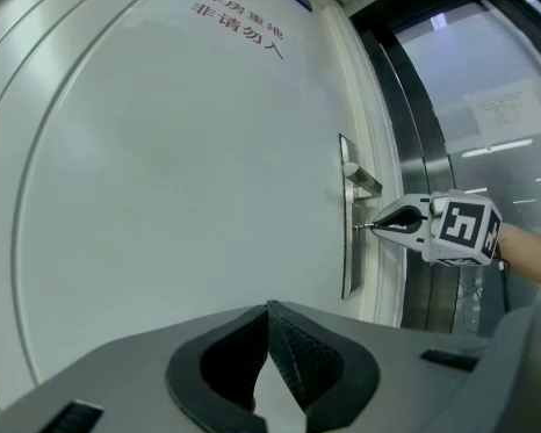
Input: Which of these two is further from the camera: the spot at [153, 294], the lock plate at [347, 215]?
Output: lock plate at [347, 215]
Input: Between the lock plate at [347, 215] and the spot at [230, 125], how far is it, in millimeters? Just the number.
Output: 256
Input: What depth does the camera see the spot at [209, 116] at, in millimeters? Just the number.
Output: 173
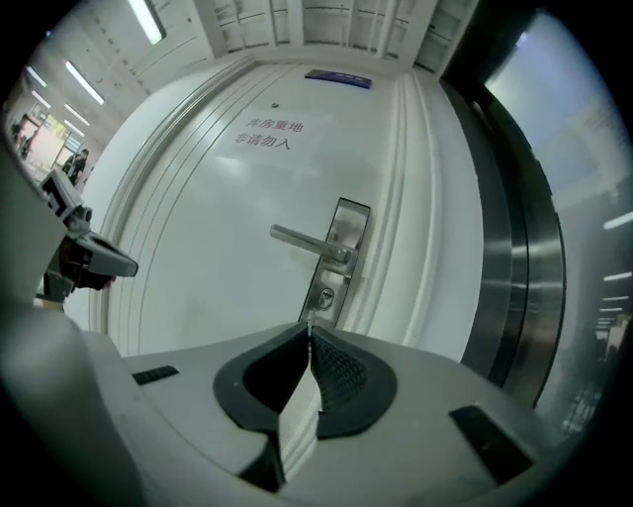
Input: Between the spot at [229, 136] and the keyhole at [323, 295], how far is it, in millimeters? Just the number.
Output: 533
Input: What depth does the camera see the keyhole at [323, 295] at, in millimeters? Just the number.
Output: 275
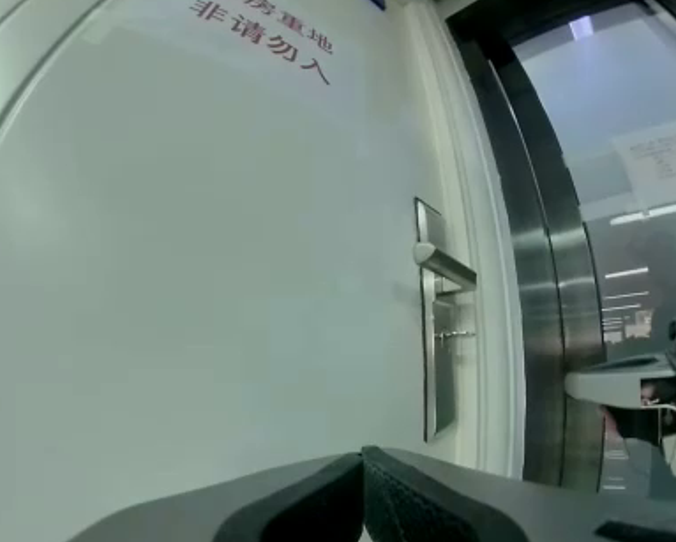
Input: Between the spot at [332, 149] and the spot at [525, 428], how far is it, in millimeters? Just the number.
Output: 687
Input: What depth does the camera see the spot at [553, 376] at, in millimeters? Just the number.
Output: 501
